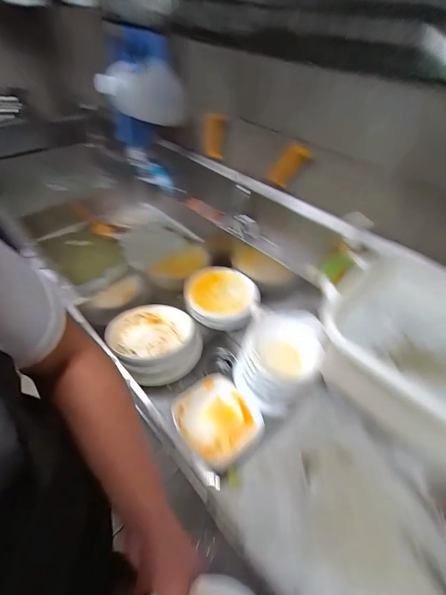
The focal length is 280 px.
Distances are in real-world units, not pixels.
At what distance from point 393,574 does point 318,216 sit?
721 millimetres

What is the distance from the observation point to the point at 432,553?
1.412 ft

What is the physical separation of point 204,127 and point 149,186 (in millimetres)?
384

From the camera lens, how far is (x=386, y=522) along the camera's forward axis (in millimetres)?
459

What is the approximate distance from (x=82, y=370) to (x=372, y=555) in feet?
1.688

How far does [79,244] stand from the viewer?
1.064 m

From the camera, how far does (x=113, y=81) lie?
0.863m

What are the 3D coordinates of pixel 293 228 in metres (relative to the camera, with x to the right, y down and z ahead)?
(0.209, -0.203, 0.828)

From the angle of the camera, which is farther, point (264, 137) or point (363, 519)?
point (264, 137)

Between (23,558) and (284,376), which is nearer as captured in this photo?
(23,558)

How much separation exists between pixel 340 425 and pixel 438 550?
21.0 centimetres

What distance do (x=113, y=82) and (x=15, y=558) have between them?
43.26 inches

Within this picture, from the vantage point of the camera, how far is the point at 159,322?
86.7cm

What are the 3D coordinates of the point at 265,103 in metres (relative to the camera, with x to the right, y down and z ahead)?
(0.159, -0.718, 1.038)

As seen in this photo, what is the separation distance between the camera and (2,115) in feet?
4.423

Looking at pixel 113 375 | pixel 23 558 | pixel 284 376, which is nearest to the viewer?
pixel 23 558

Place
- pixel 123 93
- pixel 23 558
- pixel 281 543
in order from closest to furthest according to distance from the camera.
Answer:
pixel 23 558 < pixel 281 543 < pixel 123 93

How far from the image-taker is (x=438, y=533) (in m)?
0.447

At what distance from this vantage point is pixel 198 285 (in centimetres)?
99.1

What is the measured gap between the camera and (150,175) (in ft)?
3.964

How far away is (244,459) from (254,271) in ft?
2.043

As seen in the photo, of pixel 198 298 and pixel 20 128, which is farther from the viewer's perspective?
pixel 20 128

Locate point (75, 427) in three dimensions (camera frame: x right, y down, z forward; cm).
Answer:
(-17.1, 15.0, 32.4)
